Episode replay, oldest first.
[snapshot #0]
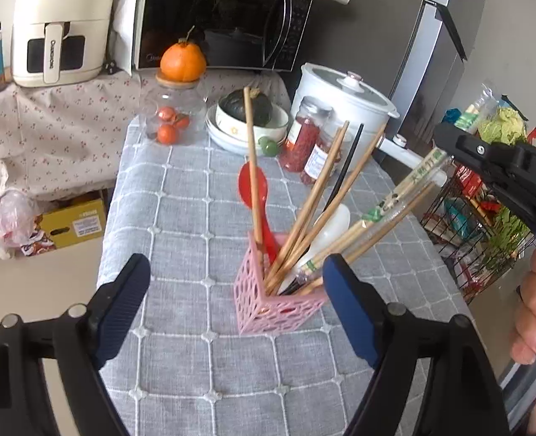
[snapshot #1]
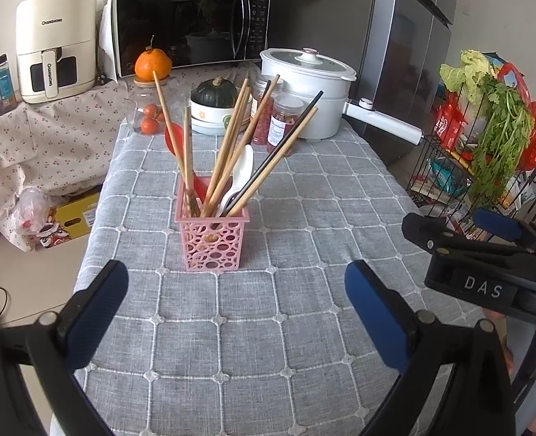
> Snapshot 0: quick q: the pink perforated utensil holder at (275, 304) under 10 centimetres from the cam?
no
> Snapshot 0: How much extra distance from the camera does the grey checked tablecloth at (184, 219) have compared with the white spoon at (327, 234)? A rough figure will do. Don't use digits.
eleven centimetres
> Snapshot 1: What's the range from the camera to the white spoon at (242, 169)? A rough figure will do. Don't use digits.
twenty-eight centimetres
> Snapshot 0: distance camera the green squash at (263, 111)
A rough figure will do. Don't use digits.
forty-seven centimetres
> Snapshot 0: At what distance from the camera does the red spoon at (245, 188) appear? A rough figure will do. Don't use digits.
twenty-three centimetres
